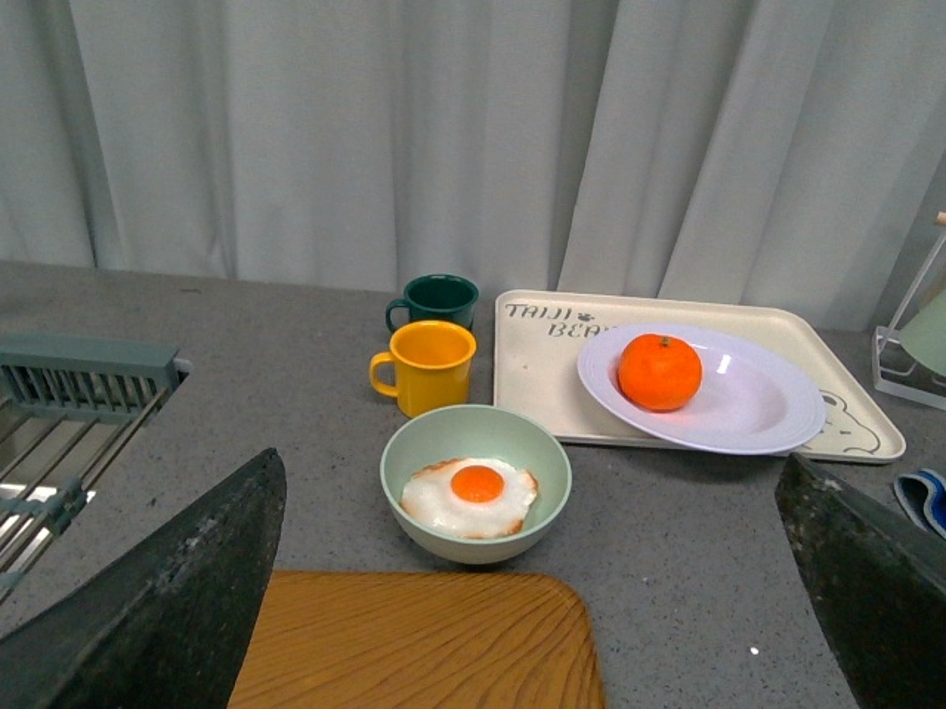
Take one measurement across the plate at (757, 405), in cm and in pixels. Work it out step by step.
Real span ≈ 22.5 cm
Edges: (578, 358), (823, 419)
Span in the image = √((823 − 578)² + (419 − 358)²) = 252 px
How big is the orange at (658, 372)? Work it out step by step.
Real span ≈ 7.4 cm
Edges: (618, 372), (701, 372)
Span in the image = 701 − 618 = 83 px
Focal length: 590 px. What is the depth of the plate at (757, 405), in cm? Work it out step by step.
Distance from the camera = focal length × real span / span in the image = 590 × 22.5 / 252 = 52.7 cm
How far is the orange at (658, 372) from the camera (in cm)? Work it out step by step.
Distance from the camera = focal length × real span / span in the image = 590 × 7.4 / 83 = 52.6 cm
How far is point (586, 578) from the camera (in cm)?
40.7
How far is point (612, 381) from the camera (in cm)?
57.6
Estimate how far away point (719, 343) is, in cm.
64.7
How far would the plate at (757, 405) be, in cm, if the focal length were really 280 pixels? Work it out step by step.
Distance from the camera = focal length × real span / span in the image = 280 × 22.5 / 252 = 25.0 cm
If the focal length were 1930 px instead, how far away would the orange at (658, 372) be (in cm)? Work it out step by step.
Distance from the camera = focal length × real span / span in the image = 1930 × 7.4 / 83 = 172.1 cm
